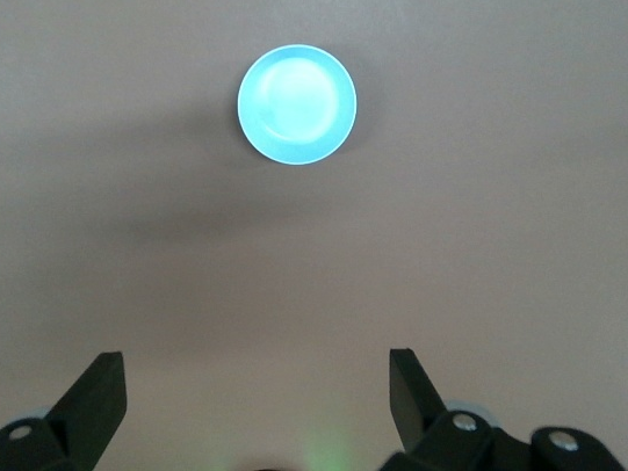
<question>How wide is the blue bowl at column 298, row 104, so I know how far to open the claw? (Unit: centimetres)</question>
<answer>12.5</answer>
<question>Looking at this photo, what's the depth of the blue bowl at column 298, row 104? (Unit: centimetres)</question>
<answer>48.7</answer>
